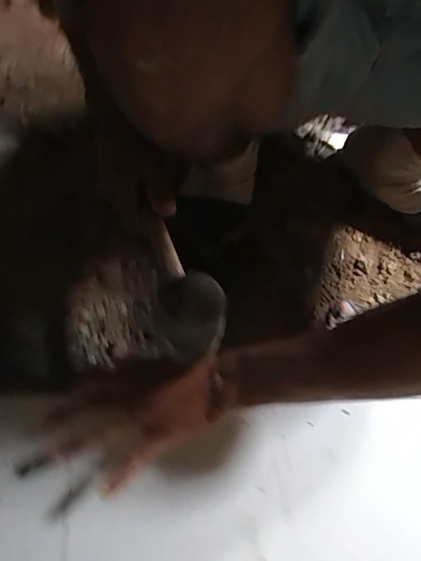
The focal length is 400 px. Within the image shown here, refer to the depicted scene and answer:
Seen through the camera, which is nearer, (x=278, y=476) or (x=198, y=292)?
(x=198, y=292)

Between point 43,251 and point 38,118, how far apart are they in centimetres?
21.5

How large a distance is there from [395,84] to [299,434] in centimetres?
35.1

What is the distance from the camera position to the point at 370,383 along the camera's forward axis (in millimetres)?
292

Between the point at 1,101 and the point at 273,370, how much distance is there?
0.568 m

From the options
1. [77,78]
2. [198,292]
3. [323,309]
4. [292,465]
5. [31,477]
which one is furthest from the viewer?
[77,78]

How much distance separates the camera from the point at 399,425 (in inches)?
18.53

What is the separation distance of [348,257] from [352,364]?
0.318 metres

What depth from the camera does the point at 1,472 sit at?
0.391 meters

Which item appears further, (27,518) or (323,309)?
(323,309)

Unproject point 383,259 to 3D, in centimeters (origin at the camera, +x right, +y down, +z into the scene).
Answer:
(24.2, -2.4, 59.6)

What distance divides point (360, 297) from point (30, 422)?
447 millimetres

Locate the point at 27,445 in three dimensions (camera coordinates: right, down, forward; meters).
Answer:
(-0.193, 0.175, 0.396)

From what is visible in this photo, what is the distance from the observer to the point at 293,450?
43.3 centimetres

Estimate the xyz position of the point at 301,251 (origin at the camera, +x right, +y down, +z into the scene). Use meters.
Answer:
(0.126, -0.036, 0.589)

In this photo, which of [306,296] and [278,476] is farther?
[306,296]

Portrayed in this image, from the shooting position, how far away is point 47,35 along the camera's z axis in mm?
681

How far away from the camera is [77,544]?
0.365 metres

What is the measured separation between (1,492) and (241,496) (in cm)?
25.3

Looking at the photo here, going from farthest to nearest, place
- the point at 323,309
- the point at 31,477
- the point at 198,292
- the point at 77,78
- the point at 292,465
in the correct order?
1. the point at 77,78
2. the point at 323,309
3. the point at 292,465
4. the point at 31,477
5. the point at 198,292

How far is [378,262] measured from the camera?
0.593 meters

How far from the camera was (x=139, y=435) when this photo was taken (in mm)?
356

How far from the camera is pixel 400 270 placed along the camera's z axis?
592 mm
